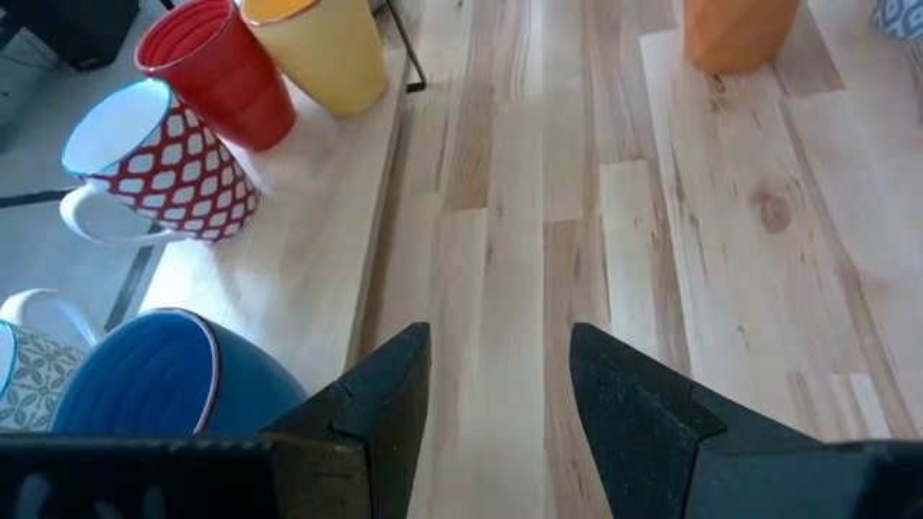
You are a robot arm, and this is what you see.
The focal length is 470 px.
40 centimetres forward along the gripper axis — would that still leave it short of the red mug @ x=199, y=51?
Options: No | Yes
No
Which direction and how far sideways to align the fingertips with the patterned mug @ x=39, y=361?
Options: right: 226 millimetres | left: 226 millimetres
left: 226 millimetres
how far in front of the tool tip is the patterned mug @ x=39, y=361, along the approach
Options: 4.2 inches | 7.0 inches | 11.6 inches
4.2 inches
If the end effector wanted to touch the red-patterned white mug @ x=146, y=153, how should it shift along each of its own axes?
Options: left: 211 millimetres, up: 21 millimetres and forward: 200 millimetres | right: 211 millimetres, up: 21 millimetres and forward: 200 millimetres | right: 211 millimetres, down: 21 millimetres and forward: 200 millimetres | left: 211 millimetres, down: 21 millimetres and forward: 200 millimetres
left: 211 millimetres, up: 21 millimetres and forward: 200 millimetres
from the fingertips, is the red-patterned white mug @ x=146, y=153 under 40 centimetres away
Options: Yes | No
Yes
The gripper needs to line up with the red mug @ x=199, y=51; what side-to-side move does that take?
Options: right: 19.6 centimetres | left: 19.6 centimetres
left: 19.6 centimetres
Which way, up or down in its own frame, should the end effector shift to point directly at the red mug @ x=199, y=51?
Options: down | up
up
